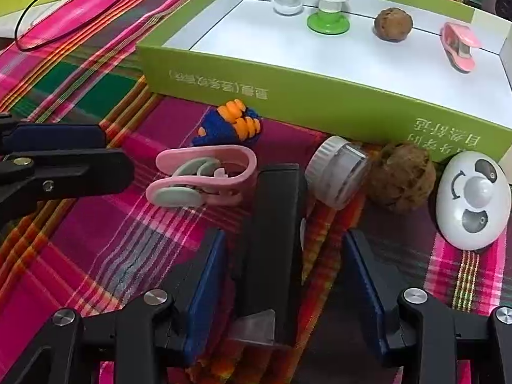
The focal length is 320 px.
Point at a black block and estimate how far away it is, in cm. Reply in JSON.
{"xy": [271, 249], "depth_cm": 9.9}
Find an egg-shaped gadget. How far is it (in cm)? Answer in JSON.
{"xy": [472, 201], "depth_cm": 11.5}
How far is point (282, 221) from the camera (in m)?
0.105
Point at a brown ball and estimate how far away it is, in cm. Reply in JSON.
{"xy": [399, 175], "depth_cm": 11.9}
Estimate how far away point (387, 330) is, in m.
0.068
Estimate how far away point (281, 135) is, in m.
0.162
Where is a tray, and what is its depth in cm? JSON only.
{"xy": [335, 103], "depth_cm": 14.4}
